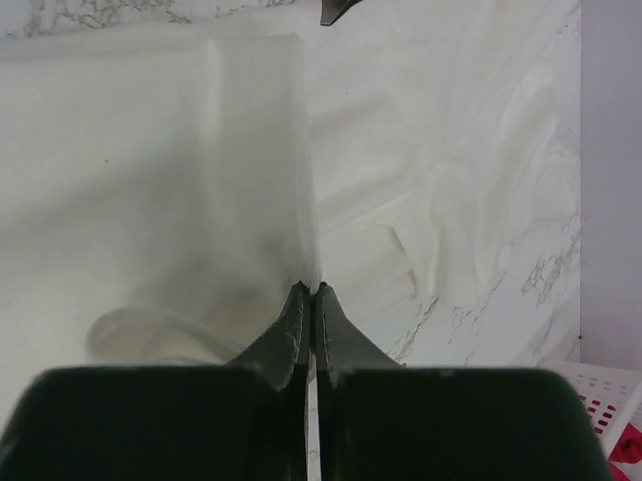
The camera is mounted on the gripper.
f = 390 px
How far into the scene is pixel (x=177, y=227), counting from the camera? 18.5 cm
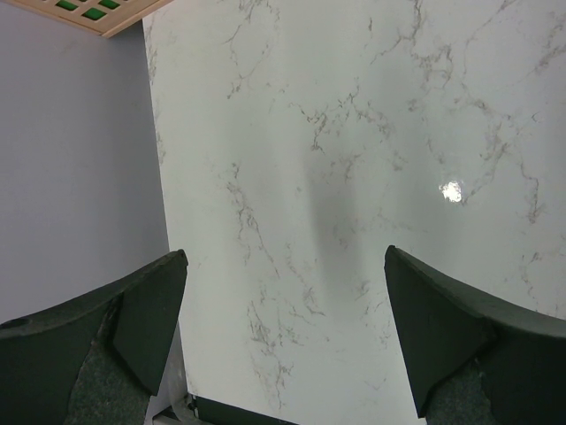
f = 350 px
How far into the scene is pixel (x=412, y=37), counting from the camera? 18.9 cm
